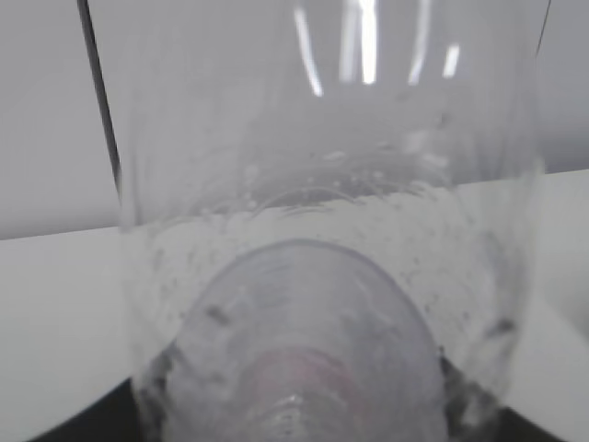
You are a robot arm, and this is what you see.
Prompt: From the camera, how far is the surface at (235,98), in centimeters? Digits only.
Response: 36.6

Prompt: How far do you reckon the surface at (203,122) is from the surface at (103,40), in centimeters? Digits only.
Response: 8.9

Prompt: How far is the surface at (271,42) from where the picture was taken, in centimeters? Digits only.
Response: 35.7

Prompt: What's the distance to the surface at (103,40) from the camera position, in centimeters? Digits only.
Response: 32.2

